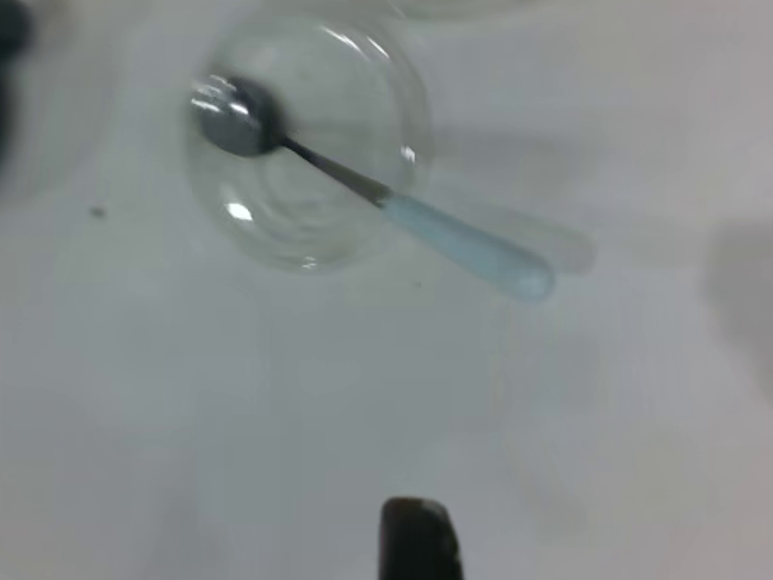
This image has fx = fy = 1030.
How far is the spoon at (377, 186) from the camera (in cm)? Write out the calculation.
True span: about 13.9 cm
Endpoints: (195, 93), (554, 278)
Apparent span = sqrt((554 - 195)^2 + (278 - 93)^2) = 404 px
Distance = focal length * true span / apparent span = 1030 * 13.9 / 404 = 35.4 cm
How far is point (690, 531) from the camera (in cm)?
31.8
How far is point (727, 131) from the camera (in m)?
0.289
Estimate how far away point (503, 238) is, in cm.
32.6
